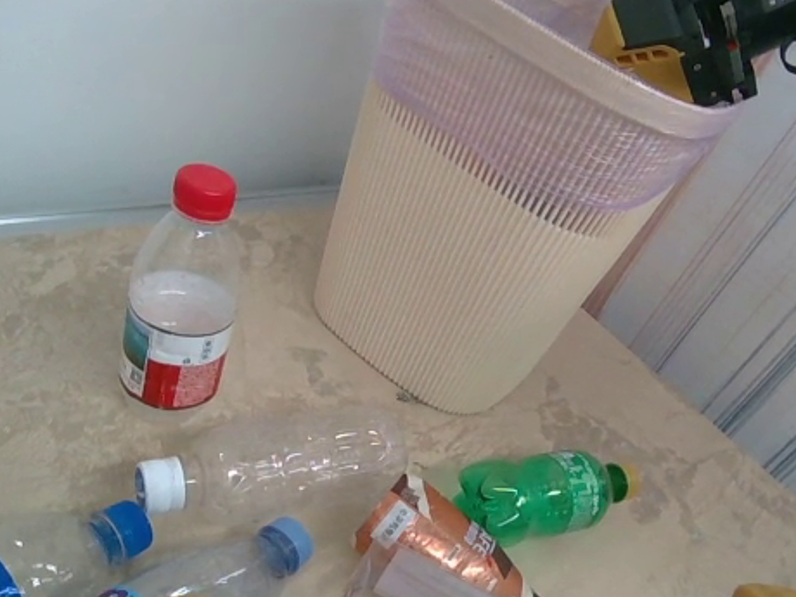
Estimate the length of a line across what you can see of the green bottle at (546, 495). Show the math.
True span ~ 5.5 cm
Edges: (541, 455), (551, 533)
Apparent span = sqrt((551 - 541)**2 + (533 - 455)**2) = 79 px
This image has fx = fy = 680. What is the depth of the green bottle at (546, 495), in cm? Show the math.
Depth = focal length * true span / apparent span = 680 * 5.5 / 79 = 47.3 cm
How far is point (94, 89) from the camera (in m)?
0.589
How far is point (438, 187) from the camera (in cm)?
45.2
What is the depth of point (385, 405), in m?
0.552
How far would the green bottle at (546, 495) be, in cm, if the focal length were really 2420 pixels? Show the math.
Depth = focal length * true span / apparent span = 2420 * 5.5 / 79 = 168.5 cm
